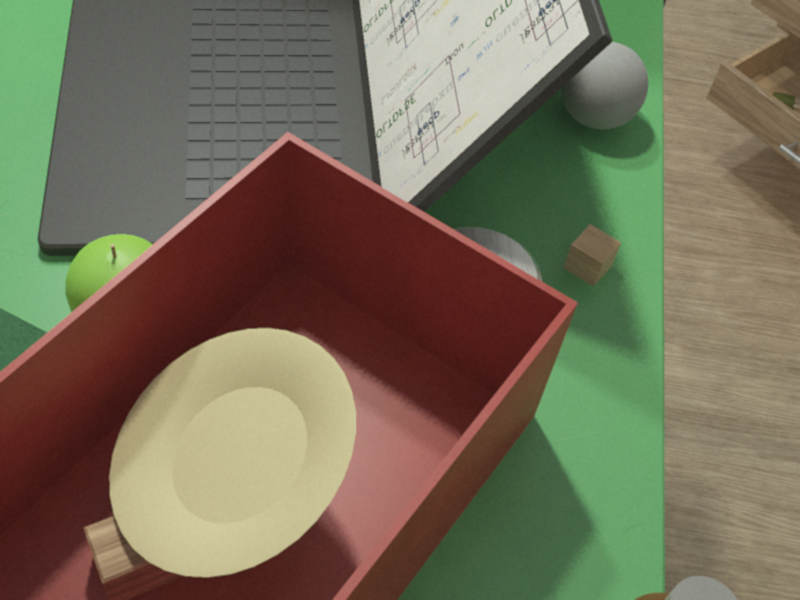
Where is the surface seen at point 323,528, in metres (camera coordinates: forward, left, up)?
(0.579, 0.044, -0.131)

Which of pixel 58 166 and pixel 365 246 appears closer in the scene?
pixel 365 246

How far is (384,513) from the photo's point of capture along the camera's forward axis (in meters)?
0.588

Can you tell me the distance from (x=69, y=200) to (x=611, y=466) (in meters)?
0.403

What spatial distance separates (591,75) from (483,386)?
265 mm

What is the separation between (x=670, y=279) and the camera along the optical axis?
1806mm

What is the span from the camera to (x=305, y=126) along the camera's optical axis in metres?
0.759

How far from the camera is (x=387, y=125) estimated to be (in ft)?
2.428

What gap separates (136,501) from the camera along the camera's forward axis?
1.751 feet

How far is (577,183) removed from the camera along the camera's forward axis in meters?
0.767

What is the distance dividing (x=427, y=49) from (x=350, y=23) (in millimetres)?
135

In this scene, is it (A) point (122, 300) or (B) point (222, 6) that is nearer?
(A) point (122, 300)

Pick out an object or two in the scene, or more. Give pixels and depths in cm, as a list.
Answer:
- plate (232, 452): 54.1 cm
- ball (607, 89): 75.5 cm

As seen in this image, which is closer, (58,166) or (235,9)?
(58,166)

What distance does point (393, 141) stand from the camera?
726 mm

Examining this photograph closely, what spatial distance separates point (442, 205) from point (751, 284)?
1230 millimetres

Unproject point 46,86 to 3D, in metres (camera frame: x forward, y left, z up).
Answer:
(0.779, 0.272, 0.164)

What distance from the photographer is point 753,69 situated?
5.946 ft
